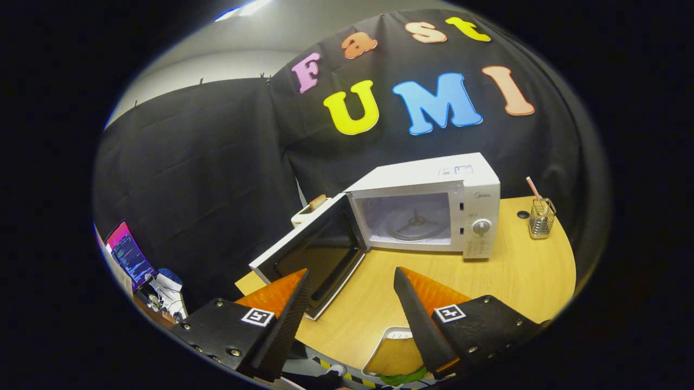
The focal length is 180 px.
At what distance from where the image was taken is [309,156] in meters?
1.067

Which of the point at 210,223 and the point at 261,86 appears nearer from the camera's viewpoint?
the point at 210,223

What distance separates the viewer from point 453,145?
2.068 feet

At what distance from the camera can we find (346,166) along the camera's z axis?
0.970m

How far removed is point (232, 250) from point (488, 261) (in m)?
1.177

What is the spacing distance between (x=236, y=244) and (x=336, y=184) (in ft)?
2.429

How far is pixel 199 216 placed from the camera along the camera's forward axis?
701mm

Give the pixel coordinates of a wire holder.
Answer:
(541, 218)

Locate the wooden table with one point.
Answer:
(520, 282)

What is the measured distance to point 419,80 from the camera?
552mm

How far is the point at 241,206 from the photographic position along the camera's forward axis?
2.958 feet

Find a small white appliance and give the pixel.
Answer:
[303, 215]

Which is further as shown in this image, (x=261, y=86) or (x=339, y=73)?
(x=261, y=86)

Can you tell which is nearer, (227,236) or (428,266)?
(428,266)

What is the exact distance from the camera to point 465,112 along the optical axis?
52.4 cm

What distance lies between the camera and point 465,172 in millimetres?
353

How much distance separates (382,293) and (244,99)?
4.653ft

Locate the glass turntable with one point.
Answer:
(412,222)

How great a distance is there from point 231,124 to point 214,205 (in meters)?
0.581

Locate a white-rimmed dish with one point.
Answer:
(394, 334)

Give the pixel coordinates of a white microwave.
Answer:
(434, 208)

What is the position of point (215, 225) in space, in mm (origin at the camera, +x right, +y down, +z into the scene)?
(-763, 148, 773)

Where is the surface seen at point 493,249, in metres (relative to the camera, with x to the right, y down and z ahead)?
(0.385, 0.148, 0.351)
